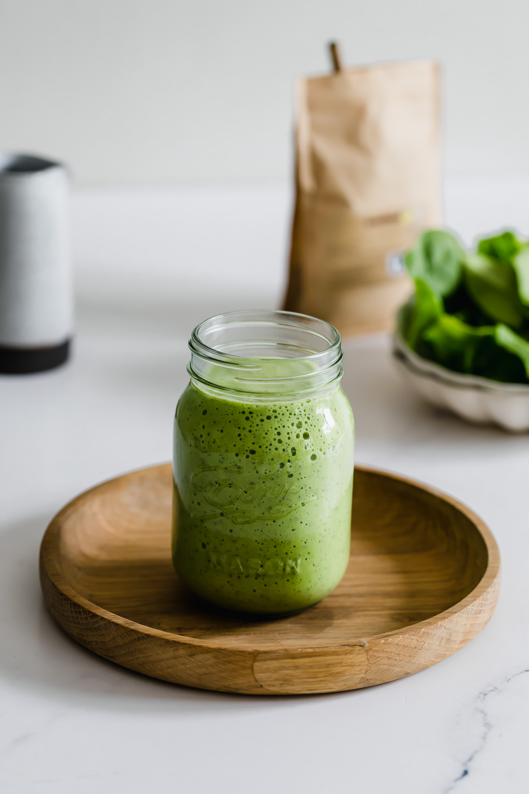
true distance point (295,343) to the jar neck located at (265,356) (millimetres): 17
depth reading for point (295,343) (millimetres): 636
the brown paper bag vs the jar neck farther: brown paper bag
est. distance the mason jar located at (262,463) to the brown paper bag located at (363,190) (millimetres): 442
